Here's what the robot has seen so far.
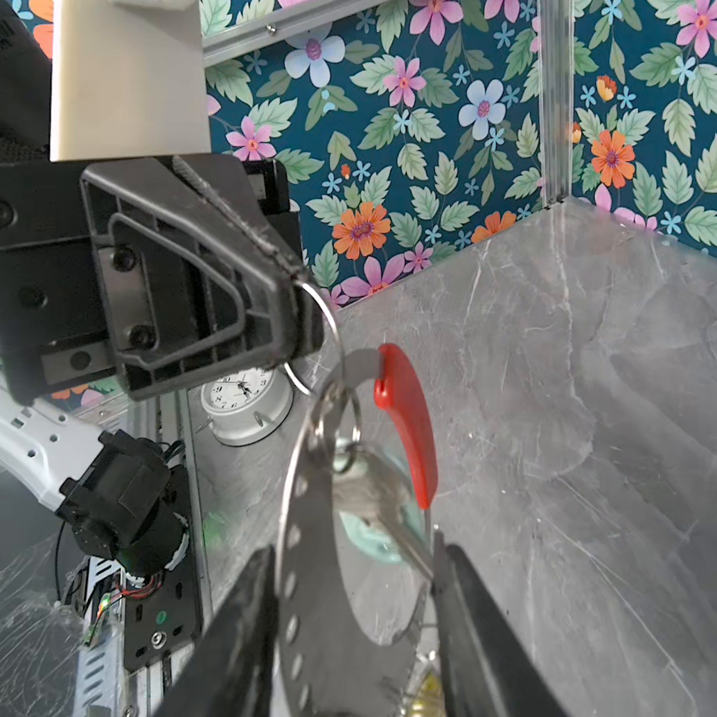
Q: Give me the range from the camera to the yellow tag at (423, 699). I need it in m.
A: about 0.063m
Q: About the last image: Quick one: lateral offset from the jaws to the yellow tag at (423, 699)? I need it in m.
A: 0.010m right
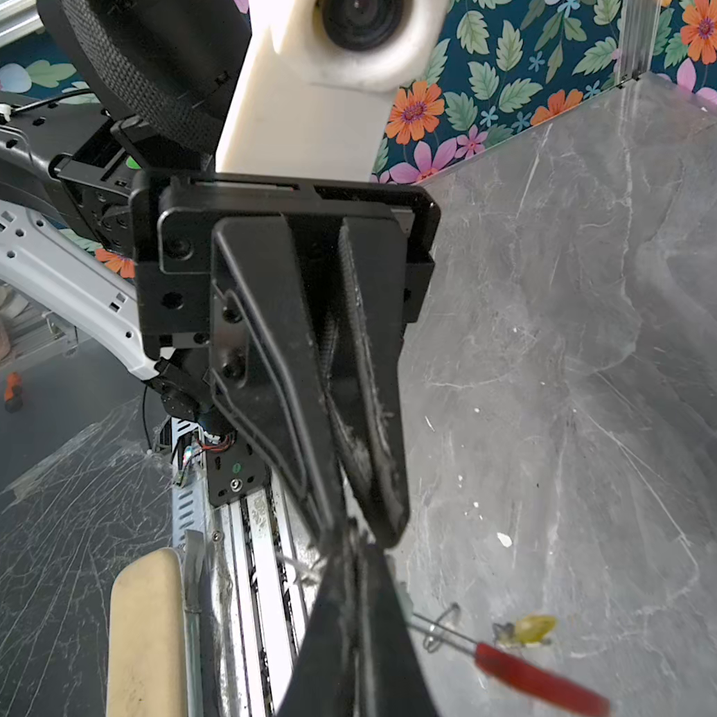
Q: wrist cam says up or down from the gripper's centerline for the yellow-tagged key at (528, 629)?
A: down
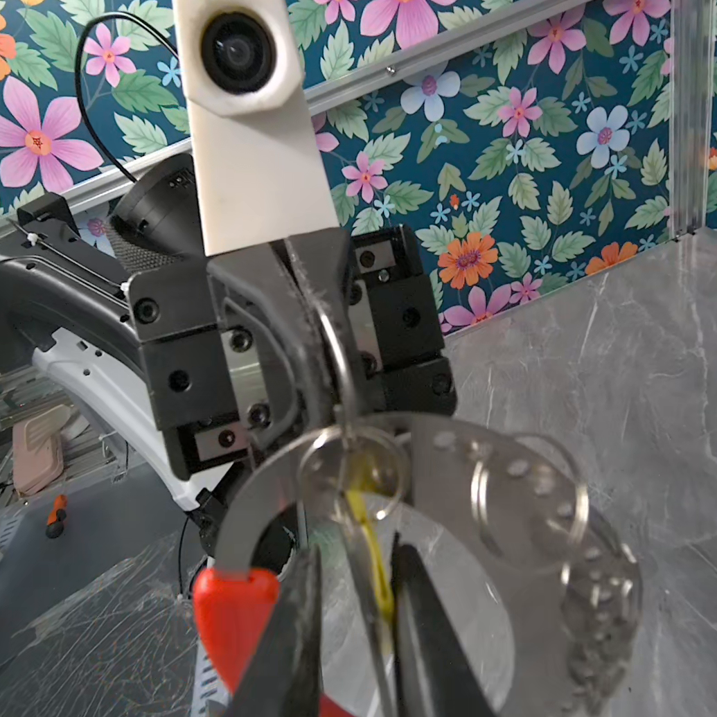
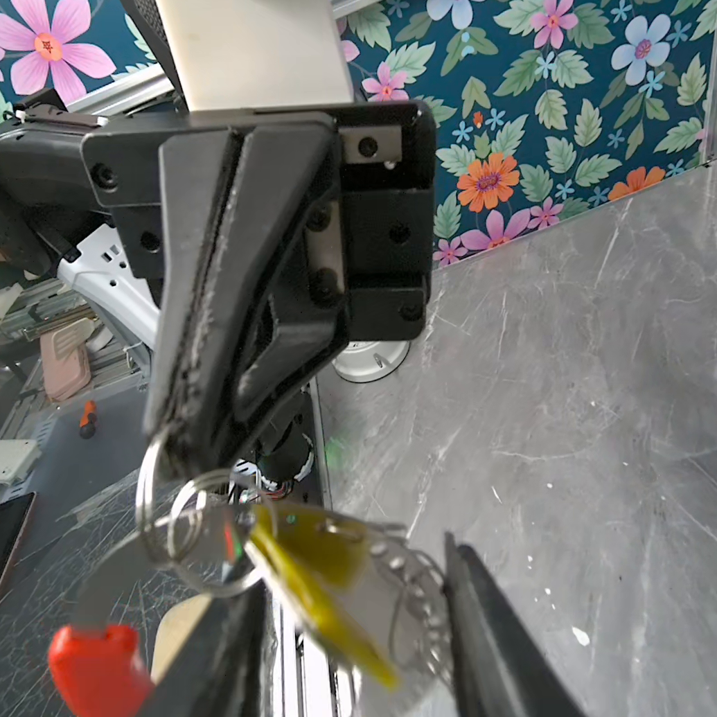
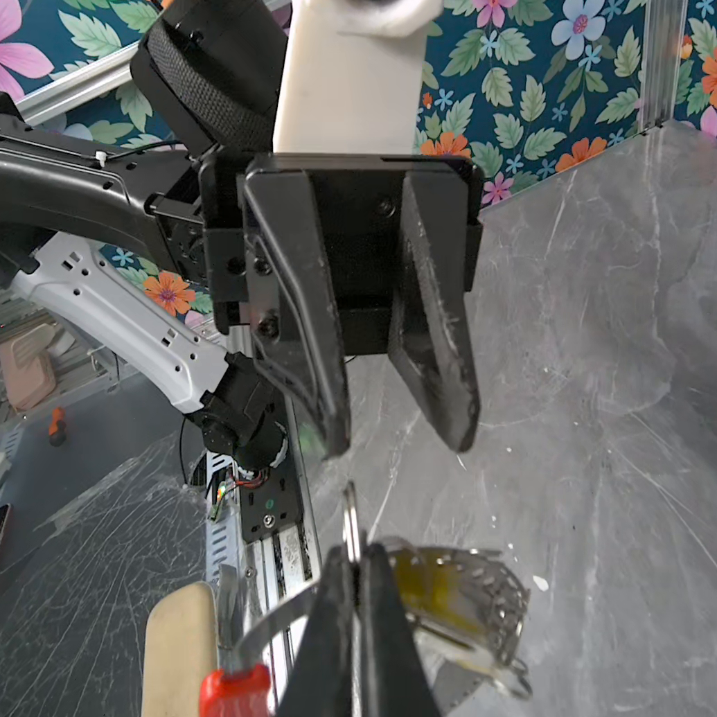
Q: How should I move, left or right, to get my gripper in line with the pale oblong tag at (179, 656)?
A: left
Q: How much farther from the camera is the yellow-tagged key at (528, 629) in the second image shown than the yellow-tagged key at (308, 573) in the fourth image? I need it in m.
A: 0.284m
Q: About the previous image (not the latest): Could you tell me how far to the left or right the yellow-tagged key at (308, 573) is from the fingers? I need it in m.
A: 0.007m left
